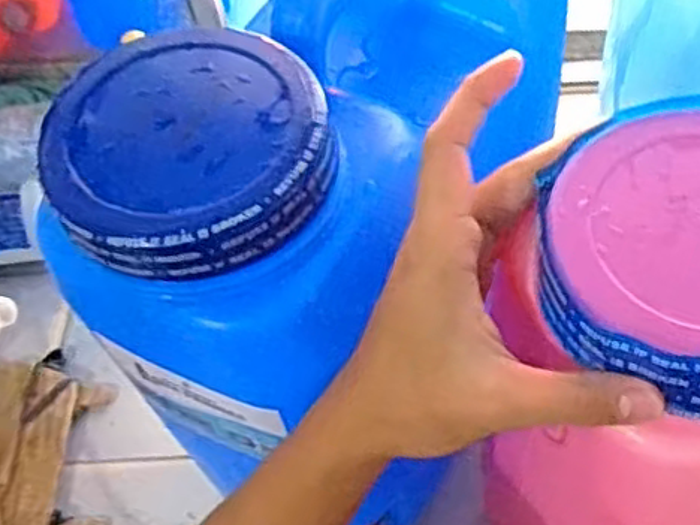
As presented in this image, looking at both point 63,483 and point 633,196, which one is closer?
point 633,196

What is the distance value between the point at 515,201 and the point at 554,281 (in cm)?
5.0

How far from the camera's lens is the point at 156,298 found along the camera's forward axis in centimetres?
39.2

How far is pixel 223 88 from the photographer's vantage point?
0.373 metres

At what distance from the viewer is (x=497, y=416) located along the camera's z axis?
0.300 meters

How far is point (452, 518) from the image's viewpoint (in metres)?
0.692

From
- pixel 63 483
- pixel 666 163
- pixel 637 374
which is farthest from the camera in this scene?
pixel 63 483

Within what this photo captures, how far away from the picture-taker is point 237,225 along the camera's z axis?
33.2 centimetres

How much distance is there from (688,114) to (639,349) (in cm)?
11.1

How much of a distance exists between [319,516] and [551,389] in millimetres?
120

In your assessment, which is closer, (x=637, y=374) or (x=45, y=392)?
(x=637, y=374)

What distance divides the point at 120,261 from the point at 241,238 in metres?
0.047

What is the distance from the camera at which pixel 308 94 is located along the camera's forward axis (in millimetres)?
361

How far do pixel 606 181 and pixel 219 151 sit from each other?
0.154 metres

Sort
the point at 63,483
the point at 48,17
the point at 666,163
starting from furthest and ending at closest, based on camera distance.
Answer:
the point at 48,17 > the point at 63,483 > the point at 666,163

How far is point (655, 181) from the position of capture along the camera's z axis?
31.3 centimetres

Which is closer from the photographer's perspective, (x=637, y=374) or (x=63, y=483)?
(x=637, y=374)

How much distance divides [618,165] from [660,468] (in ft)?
0.396

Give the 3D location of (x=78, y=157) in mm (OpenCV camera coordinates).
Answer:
(-108, -41, 364)

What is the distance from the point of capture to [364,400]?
12.97 inches

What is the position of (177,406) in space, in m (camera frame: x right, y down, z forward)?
(-0.092, 0.078, 0.467)

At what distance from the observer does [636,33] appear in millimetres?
616

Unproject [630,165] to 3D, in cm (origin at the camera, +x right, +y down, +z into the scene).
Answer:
(10.8, -3.7, 31.8)
